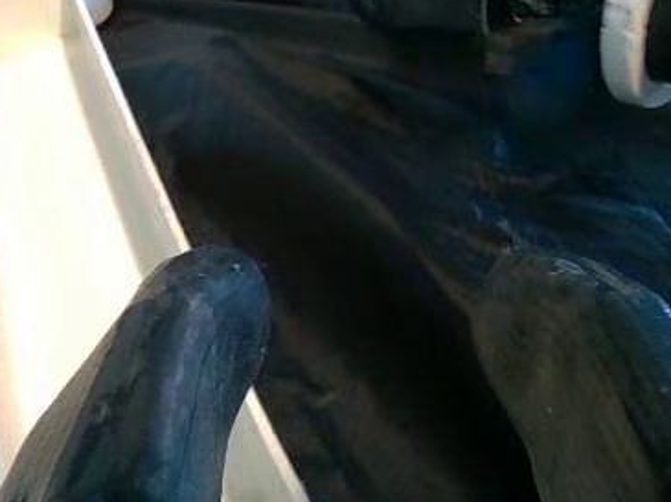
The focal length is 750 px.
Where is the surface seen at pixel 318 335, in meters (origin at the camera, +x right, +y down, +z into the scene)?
(-0.004, 0.021, 0.187)

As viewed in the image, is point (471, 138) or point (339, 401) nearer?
point (339, 401)

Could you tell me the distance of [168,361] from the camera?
0.069 meters

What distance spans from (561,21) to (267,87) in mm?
106

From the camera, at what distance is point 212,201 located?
228mm

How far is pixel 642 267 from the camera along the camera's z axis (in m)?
0.222

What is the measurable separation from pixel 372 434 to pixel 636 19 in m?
0.149

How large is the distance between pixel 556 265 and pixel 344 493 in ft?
0.275

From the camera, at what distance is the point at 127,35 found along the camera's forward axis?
304 millimetres

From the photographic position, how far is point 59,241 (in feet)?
0.689

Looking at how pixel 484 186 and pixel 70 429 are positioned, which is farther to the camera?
pixel 484 186

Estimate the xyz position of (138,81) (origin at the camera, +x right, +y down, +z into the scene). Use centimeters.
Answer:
(-7.4, -6.4, 27.6)

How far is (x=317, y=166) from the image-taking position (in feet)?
0.793

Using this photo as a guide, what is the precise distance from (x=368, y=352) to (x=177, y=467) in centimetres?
12.2

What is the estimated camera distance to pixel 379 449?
0.160 m

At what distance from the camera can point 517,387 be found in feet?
0.302

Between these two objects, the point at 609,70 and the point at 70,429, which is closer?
the point at 70,429

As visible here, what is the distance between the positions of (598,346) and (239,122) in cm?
20.2

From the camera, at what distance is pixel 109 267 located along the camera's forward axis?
0.662 feet

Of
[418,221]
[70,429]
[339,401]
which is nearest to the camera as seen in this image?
[70,429]

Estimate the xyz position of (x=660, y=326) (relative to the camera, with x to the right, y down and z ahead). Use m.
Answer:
(0.031, 0.007, 0.072)

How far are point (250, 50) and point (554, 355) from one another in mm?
240

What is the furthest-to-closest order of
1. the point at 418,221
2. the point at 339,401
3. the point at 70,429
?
the point at 418,221, the point at 339,401, the point at 70,429
